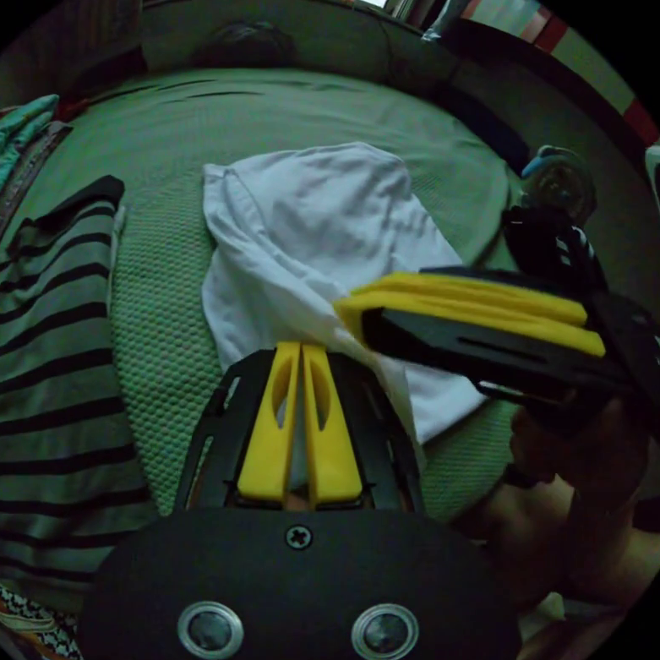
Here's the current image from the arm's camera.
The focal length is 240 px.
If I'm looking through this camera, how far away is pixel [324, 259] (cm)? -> 21.1
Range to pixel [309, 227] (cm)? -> 19.8
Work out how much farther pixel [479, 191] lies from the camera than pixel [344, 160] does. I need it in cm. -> 17.2
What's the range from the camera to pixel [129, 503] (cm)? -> 9.6
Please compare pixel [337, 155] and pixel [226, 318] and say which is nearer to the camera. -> pixel [226, 318]
